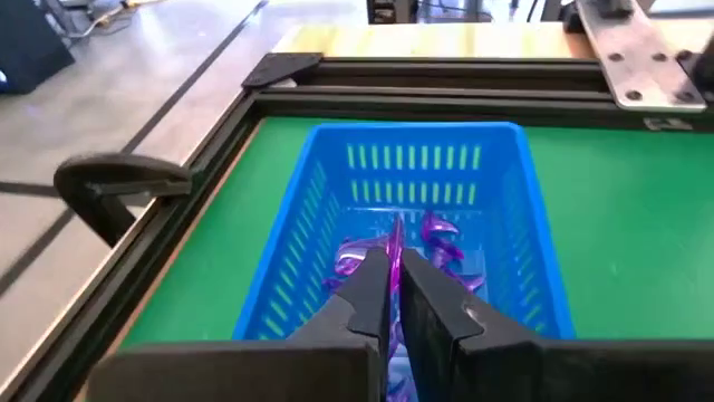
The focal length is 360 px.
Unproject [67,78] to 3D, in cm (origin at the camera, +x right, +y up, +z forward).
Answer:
(-174.7, 74.9, 212.9)

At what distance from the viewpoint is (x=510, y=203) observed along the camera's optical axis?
6.83 inches

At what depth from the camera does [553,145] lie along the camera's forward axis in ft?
0.81

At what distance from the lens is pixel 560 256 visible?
18.8 cm

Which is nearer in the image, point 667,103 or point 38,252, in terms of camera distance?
point 667,103

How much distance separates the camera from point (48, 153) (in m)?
1.62

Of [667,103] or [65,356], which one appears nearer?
[65,356]

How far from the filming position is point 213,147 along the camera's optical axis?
261 mm

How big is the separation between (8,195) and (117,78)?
907mm

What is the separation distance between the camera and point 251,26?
239.6 centimetres

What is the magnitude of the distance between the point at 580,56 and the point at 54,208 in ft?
5.78

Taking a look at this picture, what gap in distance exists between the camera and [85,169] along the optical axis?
0.702 ft

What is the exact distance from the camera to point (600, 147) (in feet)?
0.79

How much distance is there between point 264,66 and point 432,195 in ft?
0.71

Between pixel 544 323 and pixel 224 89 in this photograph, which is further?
pixel 224 89

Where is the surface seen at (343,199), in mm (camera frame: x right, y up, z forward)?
(-11, 3, 217)

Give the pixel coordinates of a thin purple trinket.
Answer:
(396, 239)

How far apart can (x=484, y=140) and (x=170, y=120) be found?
1847mm
